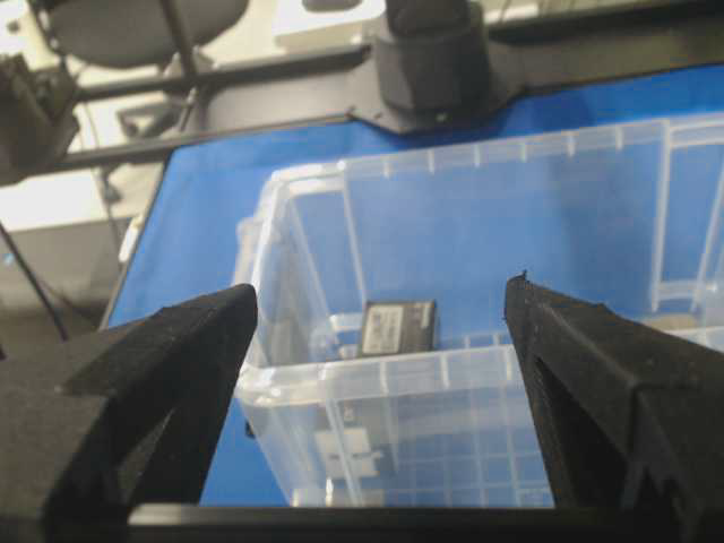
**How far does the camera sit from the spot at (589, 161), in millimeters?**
477 mm.

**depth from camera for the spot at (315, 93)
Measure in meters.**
0.860 m.

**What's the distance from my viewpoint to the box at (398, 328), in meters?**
0.523 m.

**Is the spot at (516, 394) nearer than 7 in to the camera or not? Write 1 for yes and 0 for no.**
0

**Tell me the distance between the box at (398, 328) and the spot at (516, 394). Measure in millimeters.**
171 mm.

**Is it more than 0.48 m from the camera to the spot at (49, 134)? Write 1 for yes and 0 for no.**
1

